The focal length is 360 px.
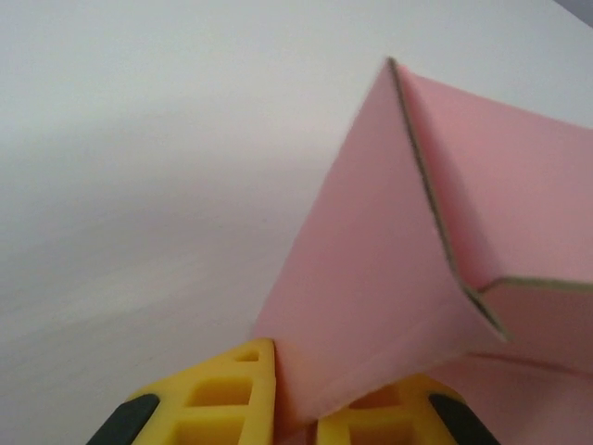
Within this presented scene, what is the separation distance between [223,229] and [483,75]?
0.26m

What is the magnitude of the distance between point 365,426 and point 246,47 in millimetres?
218

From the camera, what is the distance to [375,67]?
0.25 m

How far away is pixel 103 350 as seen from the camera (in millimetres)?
114

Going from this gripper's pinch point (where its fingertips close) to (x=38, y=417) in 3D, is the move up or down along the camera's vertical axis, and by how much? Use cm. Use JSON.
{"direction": "down", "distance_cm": 2.0}

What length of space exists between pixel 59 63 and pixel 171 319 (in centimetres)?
13.8

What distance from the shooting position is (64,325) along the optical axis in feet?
0.38

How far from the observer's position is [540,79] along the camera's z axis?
316mm

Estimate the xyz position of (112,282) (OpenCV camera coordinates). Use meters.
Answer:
(-0.063, 0.021, 0.126)

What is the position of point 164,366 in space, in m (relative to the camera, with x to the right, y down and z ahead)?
(-0.041, 0.046, 0.116)

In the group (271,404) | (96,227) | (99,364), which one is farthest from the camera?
(96,227)

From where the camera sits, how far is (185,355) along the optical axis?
0.393 feet

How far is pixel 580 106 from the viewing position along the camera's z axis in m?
0.31

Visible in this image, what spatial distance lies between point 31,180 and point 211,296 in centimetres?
8.3

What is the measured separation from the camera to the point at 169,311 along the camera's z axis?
126 millimetres

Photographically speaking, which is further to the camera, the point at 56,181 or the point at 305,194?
the point at 305,194

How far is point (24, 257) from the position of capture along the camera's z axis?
12.2 centimetres

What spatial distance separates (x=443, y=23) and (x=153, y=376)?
35.6 cm

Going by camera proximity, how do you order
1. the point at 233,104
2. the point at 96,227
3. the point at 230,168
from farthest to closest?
the point at 233,104 > the point at 230,168 > the point at 96,227

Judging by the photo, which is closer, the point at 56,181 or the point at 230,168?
the point at 56,181

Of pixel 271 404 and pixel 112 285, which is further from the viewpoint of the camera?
pixel 112 285

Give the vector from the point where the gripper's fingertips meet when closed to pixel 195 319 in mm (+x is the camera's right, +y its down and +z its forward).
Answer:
(-36, -1, 34)

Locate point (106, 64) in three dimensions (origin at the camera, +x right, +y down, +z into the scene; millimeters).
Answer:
(-94, -79, 181)

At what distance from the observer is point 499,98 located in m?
0.28

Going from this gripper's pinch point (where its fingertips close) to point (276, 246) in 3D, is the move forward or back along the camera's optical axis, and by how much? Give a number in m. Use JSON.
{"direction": "forward", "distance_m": 0.059}

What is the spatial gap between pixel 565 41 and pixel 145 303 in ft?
1.59

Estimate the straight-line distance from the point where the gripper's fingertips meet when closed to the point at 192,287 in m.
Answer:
0.06
